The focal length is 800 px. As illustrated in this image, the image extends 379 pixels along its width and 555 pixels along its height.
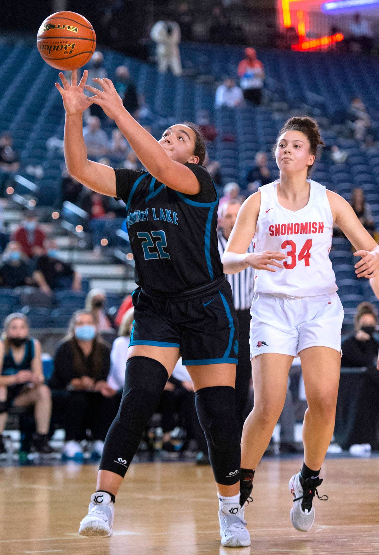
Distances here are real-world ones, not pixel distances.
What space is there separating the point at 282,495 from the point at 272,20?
2512cm

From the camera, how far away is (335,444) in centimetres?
891

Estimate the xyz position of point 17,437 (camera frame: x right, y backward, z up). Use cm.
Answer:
(-208, -962, -193)

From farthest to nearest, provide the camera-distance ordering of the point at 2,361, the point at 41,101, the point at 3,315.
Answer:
1. the point at 41,101
2. the point at 3,315
3. the point at 2,361

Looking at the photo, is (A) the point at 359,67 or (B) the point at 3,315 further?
(A) the point at 359,67

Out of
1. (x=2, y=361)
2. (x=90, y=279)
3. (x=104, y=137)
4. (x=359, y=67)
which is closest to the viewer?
(x=2, y=361)

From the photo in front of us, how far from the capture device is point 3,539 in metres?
3.52

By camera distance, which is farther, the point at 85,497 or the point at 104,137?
the point at 104,137

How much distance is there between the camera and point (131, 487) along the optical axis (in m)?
5.70

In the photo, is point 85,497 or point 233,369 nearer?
point 233,369

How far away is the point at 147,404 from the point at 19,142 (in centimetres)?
1273

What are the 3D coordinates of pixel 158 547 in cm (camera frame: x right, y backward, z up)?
(-13, -340, -115)

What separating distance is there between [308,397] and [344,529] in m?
0.73

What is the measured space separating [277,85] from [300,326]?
20.3 metres

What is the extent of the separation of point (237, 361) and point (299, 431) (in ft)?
20.3

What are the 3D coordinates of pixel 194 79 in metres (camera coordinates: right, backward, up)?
(0.16, -22.84, 5.68)

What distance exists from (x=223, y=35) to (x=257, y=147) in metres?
11.0

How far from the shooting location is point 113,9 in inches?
983

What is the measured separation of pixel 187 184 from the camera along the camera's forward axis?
335 centimetres

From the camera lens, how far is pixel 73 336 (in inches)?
321

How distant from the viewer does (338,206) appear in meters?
3.77

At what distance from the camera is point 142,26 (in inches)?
1005

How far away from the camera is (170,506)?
4.71 metres
